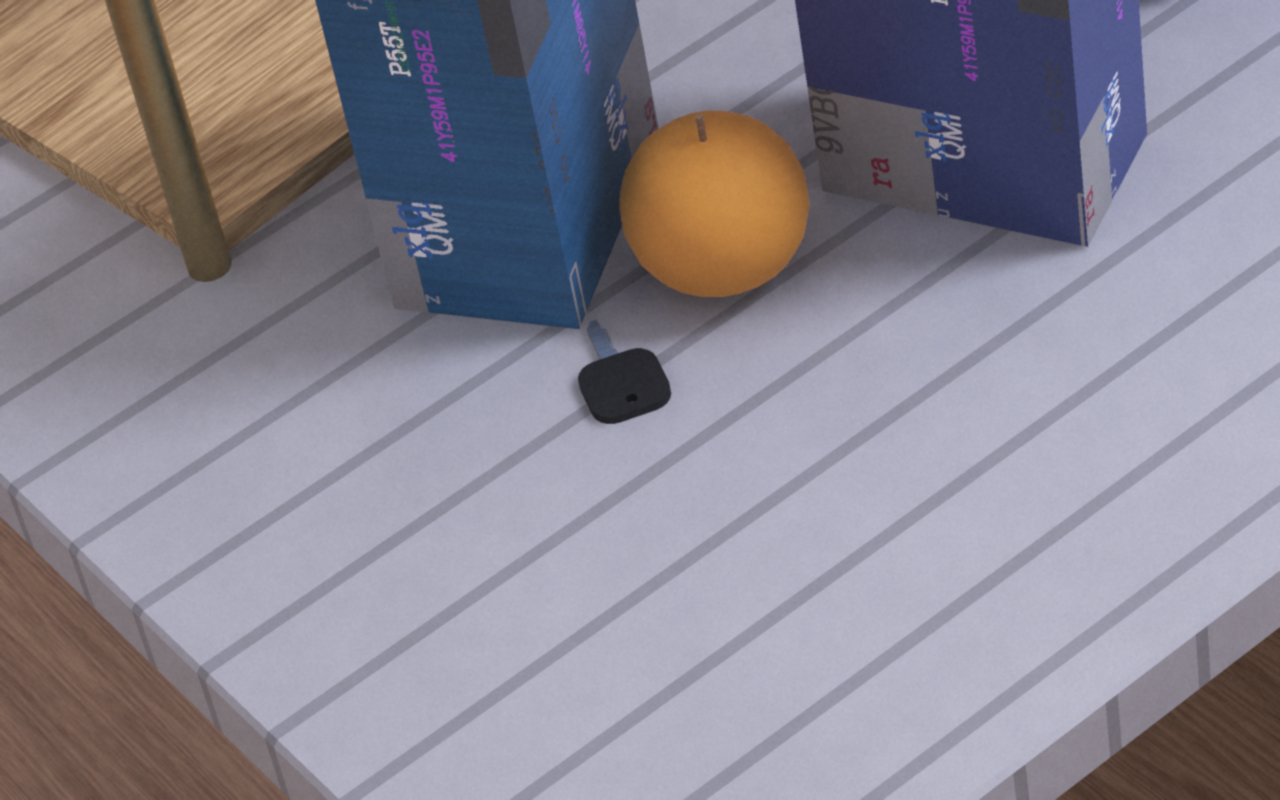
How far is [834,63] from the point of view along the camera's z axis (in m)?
1.317

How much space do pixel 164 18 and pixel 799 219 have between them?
0.934ft

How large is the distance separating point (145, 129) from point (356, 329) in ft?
0.322

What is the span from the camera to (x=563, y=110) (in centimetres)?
129.3

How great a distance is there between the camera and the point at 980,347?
1.303m

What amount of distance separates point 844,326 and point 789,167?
56mm

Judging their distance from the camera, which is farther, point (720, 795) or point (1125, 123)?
point (1125, 123)

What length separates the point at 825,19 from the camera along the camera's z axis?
1304 millimetres

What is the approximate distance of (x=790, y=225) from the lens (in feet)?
4.291

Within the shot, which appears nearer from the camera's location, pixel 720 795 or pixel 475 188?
pixel 720 795

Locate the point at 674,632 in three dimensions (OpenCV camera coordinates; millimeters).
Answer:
(11, 72, 1236)

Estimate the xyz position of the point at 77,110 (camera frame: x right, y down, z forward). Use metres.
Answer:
(-0.203, -0.104, 1.434)

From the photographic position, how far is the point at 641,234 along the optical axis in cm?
130.9

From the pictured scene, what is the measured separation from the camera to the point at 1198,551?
1.229 metres

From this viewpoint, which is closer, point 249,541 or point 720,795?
point 720,795

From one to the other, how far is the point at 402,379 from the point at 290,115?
5.31 inches

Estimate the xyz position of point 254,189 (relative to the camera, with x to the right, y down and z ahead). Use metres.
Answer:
(-0.135, -0.074, 1.391)

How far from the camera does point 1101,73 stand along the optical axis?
4.263ft

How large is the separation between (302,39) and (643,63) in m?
0.145

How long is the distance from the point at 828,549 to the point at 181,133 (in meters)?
0.265

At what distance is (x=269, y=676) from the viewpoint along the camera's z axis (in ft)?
4.089
